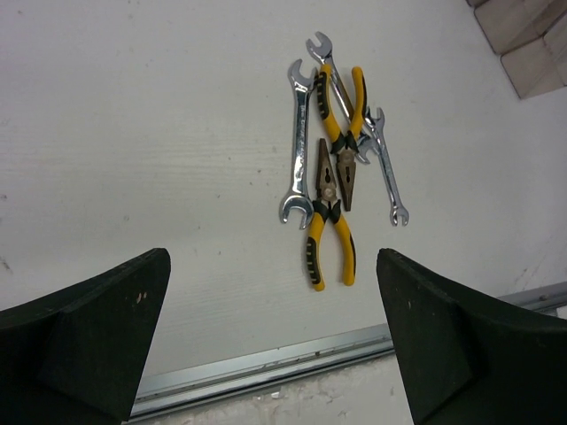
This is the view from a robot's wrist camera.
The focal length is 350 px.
(1) Based on the image, should the gripper go right or left to line up with the yellow-handled pliers at 325,205?
A. left
B. right
Solution: B.
(2) Along the gripper's pointing axis, does a displacement of 7 cm leave the fingertips short of the plane level with the silver wrench at 298,199?
A. Yes
B. No
Solution: A.
(3) How should the gripper move laterally to back off from the silver wrench at 298,199: to the right or to the left?
A. right
B. left
Solution: B.
